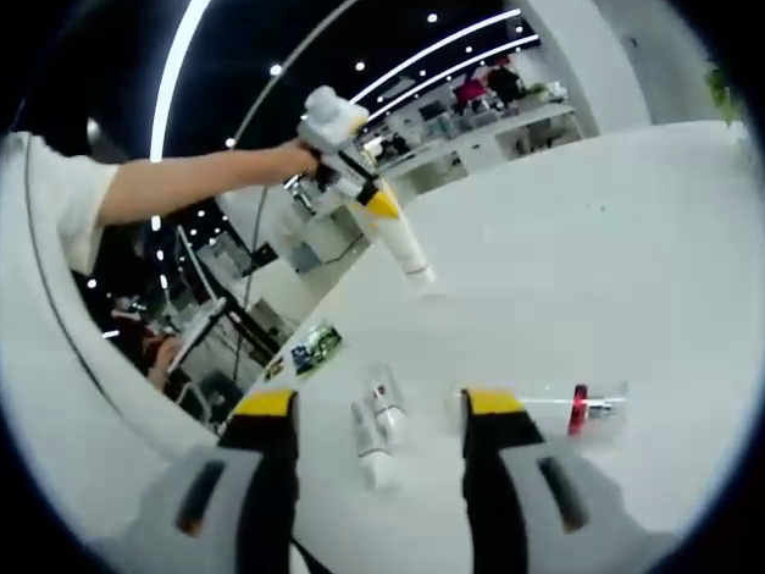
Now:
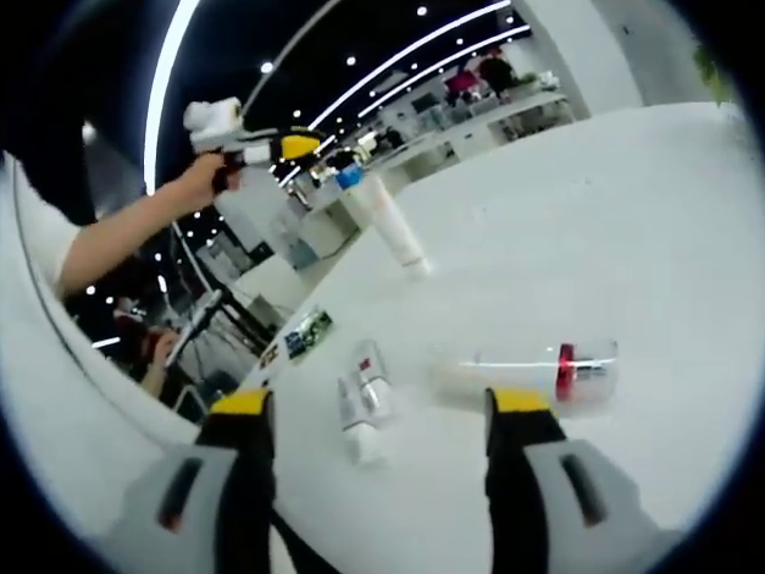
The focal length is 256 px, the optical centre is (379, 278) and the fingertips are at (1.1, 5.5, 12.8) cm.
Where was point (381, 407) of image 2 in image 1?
[396, 435]
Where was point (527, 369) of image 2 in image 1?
[541, 405]
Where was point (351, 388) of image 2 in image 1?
[367, 415]
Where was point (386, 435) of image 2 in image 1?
[401, 462]
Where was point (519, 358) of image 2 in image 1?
[532, 394]
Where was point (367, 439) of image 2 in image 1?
[384, 466]
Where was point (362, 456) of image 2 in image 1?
[378, 482]
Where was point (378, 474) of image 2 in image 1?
[393, 500]
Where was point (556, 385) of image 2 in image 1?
[570, 423]
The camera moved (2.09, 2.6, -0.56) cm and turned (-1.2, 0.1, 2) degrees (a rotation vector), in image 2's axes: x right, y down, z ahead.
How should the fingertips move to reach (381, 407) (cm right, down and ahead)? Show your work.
In image 1: (396, 435)
Lens distortion: too large to triangulate
Depth by eye ≈ 23.5 cm
Right of the camera ≈ 0.2 cm
Down from the camera ≈ 12.9 cm
From the fingertips = (right, down, depth) − fingertips = (0.2, 12.9, 23.5) − (1.1, 5.5, 12.8) = (-0.9, 7.4, 10.7) cm
Would closing now pinch that exact spot? no
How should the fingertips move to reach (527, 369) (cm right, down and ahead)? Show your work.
In image 1: (541, 405)
Lens distortion: too large to triangulate
Depth by eye ≈ 18.7 cm
Right of the camera ≈ 13.0 cm
Down from the camera ≈ 7.9 cm
From the fingertips = (right, down, depth) − fingertips = (13.0, 7.9, 18.7) − (1.1, 5.5, 12.8) = (11.9, 2.4, 5.9) cm
Would closing now pinch that exact spot? no
